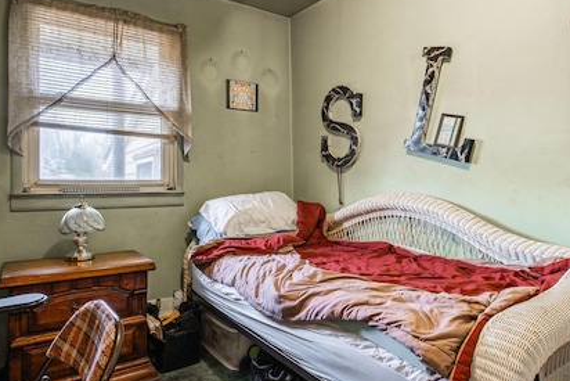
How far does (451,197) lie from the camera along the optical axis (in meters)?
2.39

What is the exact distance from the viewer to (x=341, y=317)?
1429 mm

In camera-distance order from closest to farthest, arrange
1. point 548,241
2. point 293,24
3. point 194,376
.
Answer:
point 548,241 → point 194,376 → point 293,24

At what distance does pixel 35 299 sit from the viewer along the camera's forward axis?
1344mm

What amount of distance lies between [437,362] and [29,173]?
8.44ft

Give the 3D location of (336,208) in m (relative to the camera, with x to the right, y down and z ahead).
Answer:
(0.43, 0.15, 3.20)

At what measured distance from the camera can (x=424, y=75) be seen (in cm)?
252

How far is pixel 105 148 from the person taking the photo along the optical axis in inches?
106

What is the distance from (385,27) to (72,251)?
2.74 metres

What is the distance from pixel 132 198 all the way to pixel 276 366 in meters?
1.58

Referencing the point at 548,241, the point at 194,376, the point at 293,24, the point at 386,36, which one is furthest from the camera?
the point at 293,24

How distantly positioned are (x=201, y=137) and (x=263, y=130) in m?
0.62

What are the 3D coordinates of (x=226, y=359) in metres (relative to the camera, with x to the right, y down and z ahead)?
(-0.39, 1.10, 2.45)

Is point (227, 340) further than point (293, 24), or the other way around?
point (293, 24)

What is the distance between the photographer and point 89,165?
2.63 metres

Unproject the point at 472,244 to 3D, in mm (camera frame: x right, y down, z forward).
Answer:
(1069, 307, 2192)

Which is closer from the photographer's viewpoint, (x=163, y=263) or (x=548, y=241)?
(x=548, y=241)

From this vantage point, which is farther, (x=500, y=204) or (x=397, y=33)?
(x=397, y=33)

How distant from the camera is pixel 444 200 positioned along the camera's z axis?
2.43m

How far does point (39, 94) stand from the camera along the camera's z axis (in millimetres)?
2405

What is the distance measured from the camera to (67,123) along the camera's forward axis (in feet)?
8.32

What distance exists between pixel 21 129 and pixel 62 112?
0.91 ft

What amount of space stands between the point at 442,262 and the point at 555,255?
19.8 inches
